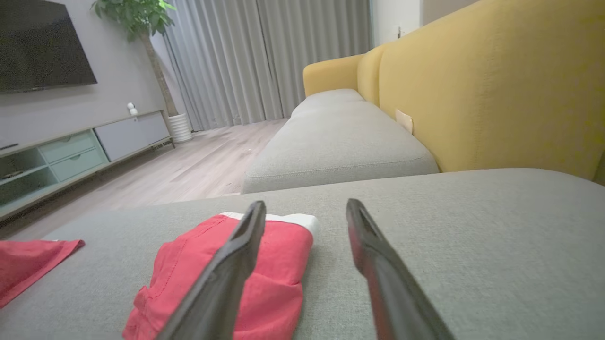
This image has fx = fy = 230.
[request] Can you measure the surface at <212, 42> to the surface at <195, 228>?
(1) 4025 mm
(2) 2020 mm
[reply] (1) 4025 mm
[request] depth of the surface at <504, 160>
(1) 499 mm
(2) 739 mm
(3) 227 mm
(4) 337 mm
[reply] (1) 499 mm
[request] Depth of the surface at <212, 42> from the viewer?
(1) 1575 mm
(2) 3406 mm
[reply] (2) 3406 mm
